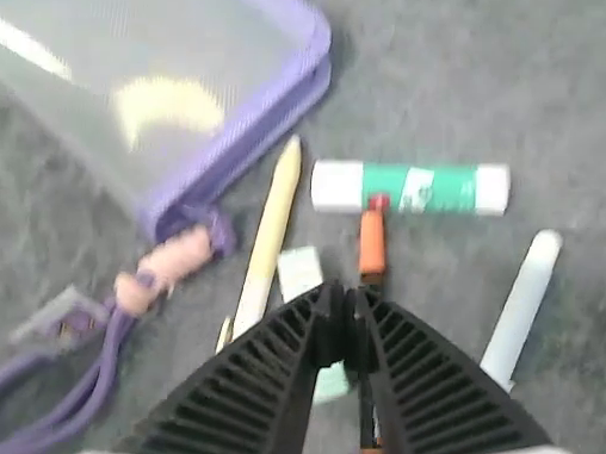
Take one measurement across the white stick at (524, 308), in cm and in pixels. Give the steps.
Physical span ~ 1.2 cm
Edge pixels: (506, 302), (536, 313)
Span in pixels = sqrt((536 - 506)**2 + (313 - 302)**2) = 32 px
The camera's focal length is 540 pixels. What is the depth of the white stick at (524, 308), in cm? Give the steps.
Depth = focal length * physical span / span in pixels = 540 * 1.2 / 32 = 20.2 cm
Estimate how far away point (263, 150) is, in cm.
25.5
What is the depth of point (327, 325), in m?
0.117
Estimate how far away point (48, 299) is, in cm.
24.1
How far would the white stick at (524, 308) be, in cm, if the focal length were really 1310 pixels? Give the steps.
Depth = focal length * physical span / span in pixels = 1310 * 1.2 / 32 = 49.1 cm
